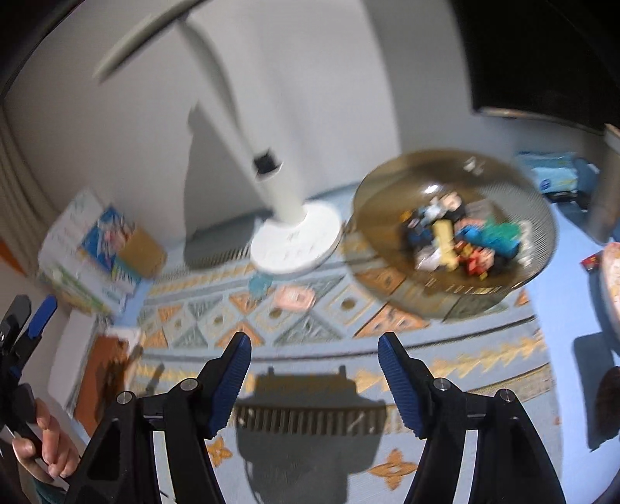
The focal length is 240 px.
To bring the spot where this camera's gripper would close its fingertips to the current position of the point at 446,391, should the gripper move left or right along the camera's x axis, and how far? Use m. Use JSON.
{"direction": "right", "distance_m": 0.046}

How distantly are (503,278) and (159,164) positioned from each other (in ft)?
1.958

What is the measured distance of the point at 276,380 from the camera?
0.838ft

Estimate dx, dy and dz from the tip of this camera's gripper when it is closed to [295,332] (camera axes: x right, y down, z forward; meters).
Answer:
(-0.023, 0.034, 0.159)

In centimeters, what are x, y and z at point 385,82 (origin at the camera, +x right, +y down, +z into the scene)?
(10.8, -28.5, 25.7)

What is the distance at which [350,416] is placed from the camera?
20.5 cm

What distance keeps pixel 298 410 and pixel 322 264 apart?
7.81 inches

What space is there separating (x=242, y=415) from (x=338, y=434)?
0.379ft

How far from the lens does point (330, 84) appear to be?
27.0 centimetres

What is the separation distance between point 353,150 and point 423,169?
0.393 ft

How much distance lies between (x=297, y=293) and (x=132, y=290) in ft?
1.645

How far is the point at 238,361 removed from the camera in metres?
0.099

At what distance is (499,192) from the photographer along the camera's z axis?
266 millimetres

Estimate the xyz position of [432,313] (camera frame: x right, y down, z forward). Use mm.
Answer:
(133, 43, 240)

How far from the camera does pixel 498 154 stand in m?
0.303

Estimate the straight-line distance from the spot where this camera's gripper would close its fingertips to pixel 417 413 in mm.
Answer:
74

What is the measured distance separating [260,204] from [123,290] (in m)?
0.437

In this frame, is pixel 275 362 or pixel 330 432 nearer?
pixel 330 432

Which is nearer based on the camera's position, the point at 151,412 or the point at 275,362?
the point at 151,412

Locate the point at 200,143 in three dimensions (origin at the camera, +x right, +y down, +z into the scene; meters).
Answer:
(-0.203, -0.237, 0.350)

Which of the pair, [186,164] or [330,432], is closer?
[330,432]

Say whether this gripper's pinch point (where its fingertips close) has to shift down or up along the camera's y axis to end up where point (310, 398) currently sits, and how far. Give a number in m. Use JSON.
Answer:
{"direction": "down", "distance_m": 0.094}

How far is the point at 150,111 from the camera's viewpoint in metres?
0.283

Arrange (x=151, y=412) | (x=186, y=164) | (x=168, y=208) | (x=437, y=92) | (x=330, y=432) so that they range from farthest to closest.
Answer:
1. (x=168, y=208)
2. (x=186, y=164)
3. (x=437, y=92)
4. (x=330, y=432)
5. (x=151, y=412)

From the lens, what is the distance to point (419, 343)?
22.6 centimetres

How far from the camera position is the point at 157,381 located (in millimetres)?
306

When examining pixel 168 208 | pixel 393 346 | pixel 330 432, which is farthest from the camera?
pixel 168 208
